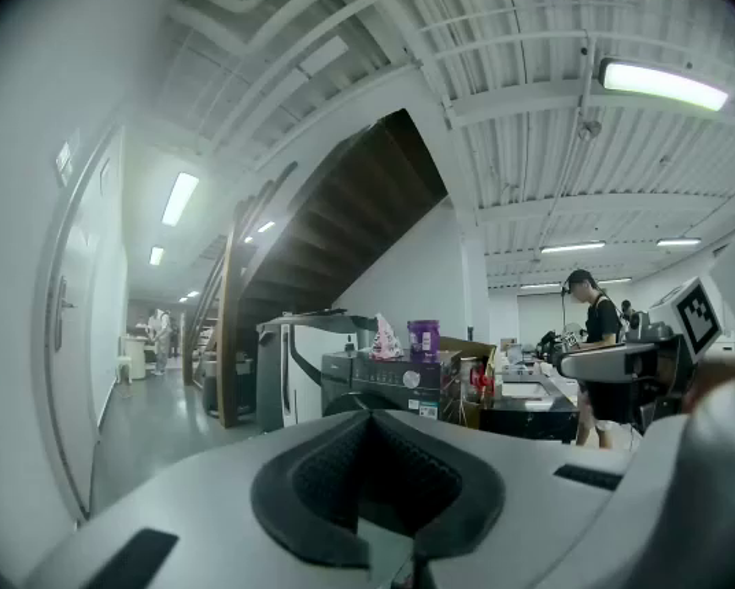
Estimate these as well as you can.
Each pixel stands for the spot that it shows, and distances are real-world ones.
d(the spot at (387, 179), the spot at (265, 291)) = 1.7 meters.
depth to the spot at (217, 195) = 2.0 meters.
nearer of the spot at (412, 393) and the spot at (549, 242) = The spot at (412, 393).
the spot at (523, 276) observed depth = 4.3 meters.
